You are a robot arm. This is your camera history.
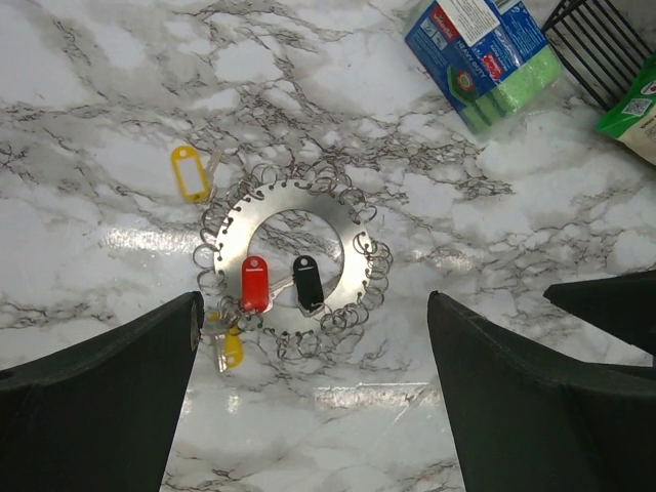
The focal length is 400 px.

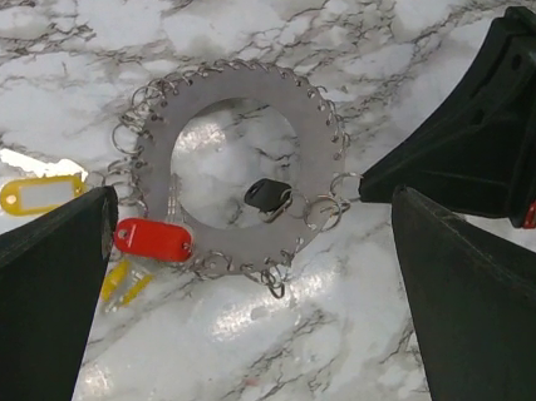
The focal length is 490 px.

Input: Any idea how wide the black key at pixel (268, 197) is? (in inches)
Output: 0.9 inches
